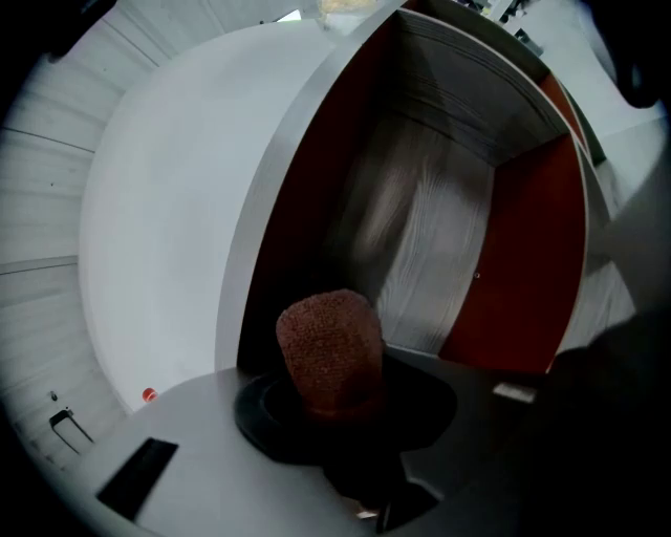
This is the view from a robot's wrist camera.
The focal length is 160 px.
The scene depth at the spot at pixel [466, 159] is 15.9 centimeters.
The camera sees the spot at pixel [404, 278] at a depth of 17.9 centimeters.
The spot at pixel [245, 157] sits 16.5 centimeters from the camera.
In camera coordinates, the spot at pixel [238, 207] has a depth of 17.0 centimeters.
The range from the camera to the spot at pixel [408, 135] is 15.9 centimeters.
The spot at pixel [362, 152] lies at roughly 16.4 centimeters from the camera.
The distance from the camera to the spot at pixel [421, 171] is 16.5 centimeters.
